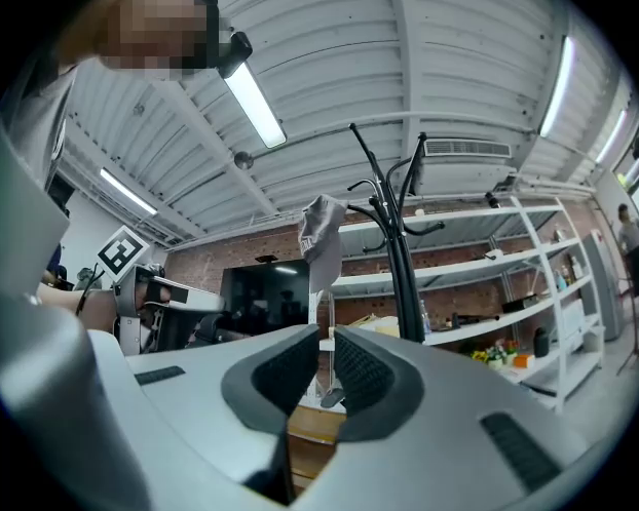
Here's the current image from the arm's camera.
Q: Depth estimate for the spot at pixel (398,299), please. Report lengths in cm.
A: 29.6 cm from the camera.
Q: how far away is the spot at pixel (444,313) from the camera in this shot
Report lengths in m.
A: 1.236 m.
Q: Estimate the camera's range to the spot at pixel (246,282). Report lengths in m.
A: Around 1.542 m.
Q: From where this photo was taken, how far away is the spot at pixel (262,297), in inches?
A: Depth: 55.9 in.
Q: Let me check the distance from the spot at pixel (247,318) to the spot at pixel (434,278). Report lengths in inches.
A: Estimated: 67.8 in.
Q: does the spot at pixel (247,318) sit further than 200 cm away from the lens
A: No.
